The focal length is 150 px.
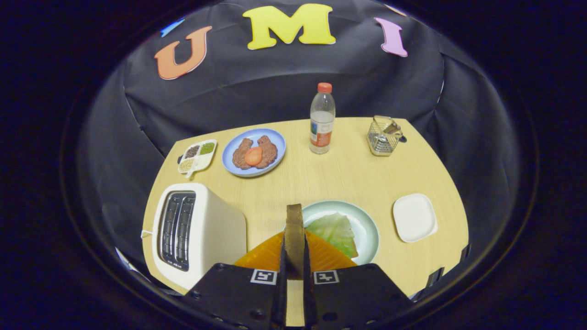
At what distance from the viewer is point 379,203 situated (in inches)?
12.66

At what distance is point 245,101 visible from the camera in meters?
0.569

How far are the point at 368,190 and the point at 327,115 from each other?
0.243 metres

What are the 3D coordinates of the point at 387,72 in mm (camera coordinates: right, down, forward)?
(442, -541, 464)

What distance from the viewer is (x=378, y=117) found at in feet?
1.305

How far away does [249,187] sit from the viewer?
15.13 inches

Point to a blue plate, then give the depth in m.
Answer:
[275, 142], 0.477 m

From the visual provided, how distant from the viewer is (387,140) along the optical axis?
0.377 metres

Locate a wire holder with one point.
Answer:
(384, 135)

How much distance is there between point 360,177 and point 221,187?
39.7 centimetres

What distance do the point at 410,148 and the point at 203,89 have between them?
3.002 ft

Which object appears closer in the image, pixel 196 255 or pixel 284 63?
pixel 196 255

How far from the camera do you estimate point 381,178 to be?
0.374 meters

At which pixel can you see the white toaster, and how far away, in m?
(206, 233), 0.145 m

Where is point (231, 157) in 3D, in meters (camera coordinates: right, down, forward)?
(-0.212, -0.039, 0.439)

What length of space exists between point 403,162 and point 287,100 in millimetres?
555

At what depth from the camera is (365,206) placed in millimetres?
322

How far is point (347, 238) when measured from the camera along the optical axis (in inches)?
9.85

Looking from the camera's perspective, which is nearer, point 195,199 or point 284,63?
point 195,199

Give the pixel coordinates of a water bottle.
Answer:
[322,119]

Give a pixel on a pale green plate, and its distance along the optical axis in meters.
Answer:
(367, 224), 0.278 meters

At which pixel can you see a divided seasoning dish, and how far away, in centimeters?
(198, 156), 44.1 centimeters

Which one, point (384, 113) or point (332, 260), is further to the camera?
point (384, 113)
